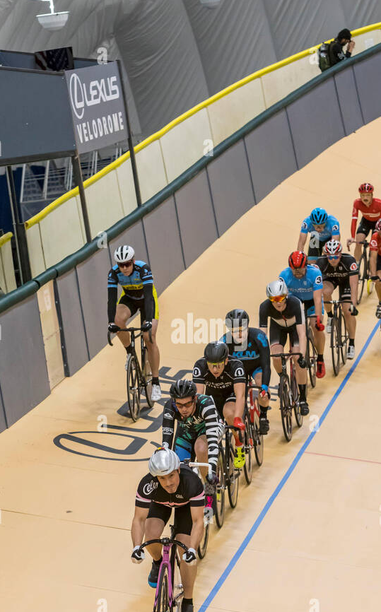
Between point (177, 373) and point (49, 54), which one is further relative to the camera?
point (49, 54)

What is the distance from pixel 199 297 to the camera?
42.4ft

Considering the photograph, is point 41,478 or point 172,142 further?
point 172,142

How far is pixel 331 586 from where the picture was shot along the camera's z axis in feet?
22.8

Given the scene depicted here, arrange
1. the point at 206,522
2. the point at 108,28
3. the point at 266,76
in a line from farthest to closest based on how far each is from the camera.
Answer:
the point at 108,28
the point at 266,76
the point at 206,522

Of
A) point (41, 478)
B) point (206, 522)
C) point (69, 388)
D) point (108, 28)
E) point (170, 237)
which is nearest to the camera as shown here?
point (206, 522)

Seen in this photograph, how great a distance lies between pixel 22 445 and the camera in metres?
9.33

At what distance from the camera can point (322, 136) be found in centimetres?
1733

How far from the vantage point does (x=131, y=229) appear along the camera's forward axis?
12.7m

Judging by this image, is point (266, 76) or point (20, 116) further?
point (266, 76)

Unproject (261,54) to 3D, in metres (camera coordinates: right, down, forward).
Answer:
(2.26, -7.93, 30.90)

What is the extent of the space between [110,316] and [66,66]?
10298 millimetres

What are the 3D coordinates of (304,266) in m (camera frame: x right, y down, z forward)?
(1.12, -0.39, 9.48)

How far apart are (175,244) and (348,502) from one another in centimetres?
633

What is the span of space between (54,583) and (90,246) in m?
5.37

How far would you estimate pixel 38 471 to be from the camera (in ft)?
28.7

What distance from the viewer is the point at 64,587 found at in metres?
6.97

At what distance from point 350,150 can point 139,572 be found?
11.8 meters

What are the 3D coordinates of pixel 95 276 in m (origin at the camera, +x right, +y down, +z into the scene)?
(-1.15, -0.35, 11.61)

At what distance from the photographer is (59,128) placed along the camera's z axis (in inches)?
447

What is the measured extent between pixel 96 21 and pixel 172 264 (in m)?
16.7

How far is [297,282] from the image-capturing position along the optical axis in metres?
9.70

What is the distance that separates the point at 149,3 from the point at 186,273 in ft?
57.8
